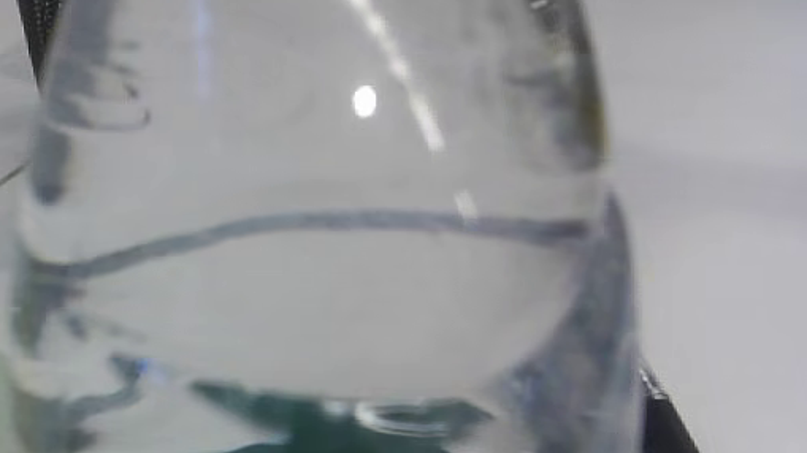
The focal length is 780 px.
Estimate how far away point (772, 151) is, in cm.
35.1
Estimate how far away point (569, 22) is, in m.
0.48
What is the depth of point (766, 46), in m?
0.46
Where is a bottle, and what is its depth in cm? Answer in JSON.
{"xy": [325, 387], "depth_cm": 22.5}
